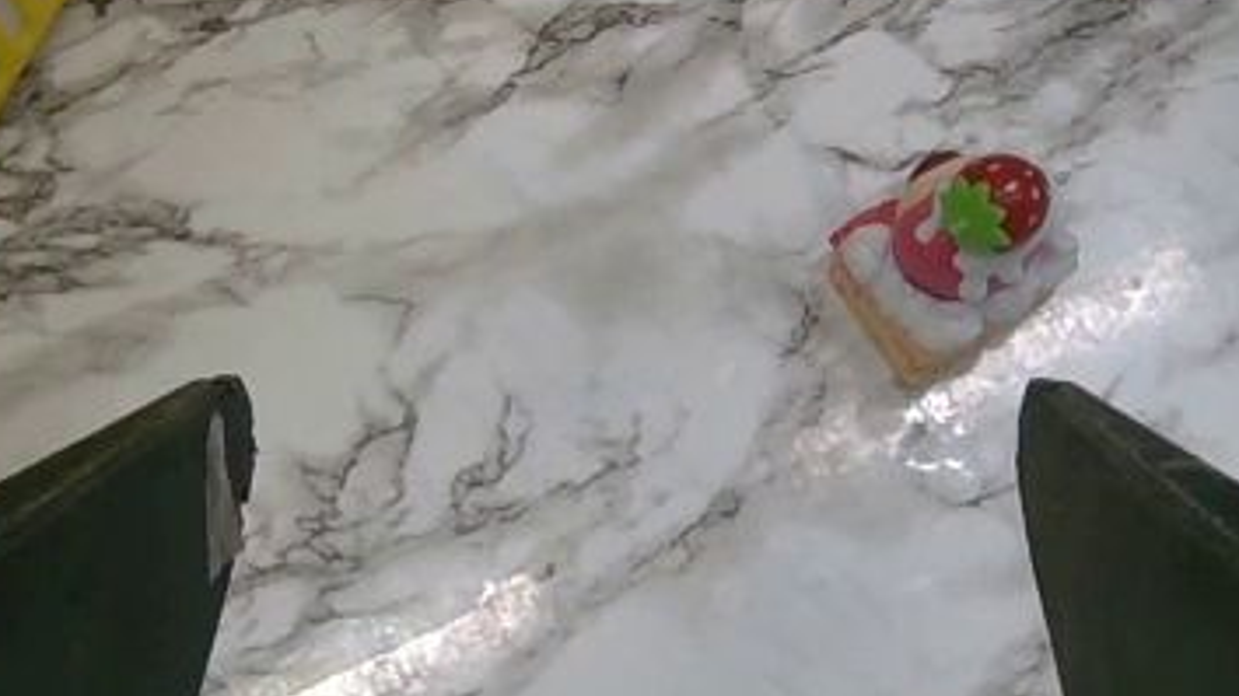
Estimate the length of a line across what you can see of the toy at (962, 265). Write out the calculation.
Real size ≈ 4.4 cm
Edge pixels: (903, 186), (1010, 328)
Size in pixels = √((1010 - 903)² + (328 - 186)²) = 178 px
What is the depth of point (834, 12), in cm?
38.3
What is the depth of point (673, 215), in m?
0.360
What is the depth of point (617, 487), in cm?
33.4
